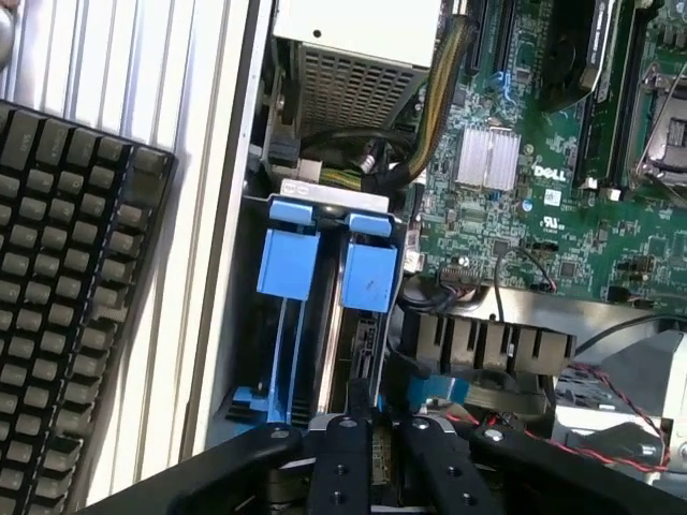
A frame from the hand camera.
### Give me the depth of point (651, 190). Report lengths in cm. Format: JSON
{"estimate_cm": 33.6}

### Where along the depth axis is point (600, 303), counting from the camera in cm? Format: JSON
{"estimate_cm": 34.3}

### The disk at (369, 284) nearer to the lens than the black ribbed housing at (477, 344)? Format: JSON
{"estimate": true}

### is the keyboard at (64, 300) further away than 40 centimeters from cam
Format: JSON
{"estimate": false}

